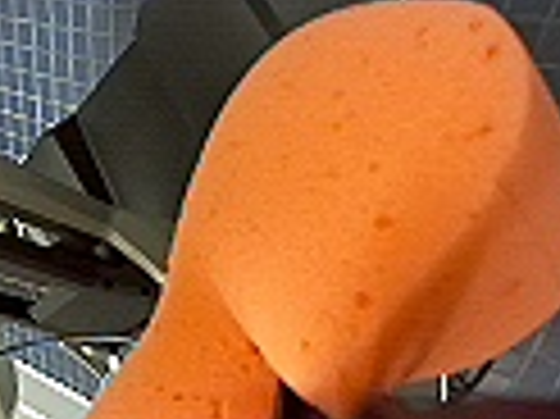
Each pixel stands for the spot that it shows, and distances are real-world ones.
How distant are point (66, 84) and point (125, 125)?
1.464ft

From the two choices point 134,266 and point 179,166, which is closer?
point 134,266

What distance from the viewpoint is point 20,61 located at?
85.6 centimetres

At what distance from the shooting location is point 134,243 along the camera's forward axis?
321mm

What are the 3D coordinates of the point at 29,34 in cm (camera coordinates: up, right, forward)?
(38.3, -54.5, 82.5)

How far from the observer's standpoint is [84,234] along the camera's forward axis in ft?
1.060

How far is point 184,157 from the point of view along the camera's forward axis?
47.6 cm

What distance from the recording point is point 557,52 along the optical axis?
515mm

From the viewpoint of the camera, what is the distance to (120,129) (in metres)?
0.516

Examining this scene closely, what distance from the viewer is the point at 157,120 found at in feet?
1.594

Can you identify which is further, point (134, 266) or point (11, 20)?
point (11, 20)

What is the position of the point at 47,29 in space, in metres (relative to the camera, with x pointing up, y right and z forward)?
(0.381, -0.491, 0.805)

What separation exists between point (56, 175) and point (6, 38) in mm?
553

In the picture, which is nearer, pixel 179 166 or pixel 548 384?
pixel 179 166

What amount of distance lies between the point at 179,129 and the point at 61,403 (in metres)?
1.050

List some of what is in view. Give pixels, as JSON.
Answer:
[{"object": "folded sponge", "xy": [380, 211]}]

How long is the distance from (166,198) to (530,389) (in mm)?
641

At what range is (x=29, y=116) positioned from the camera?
89.9cm
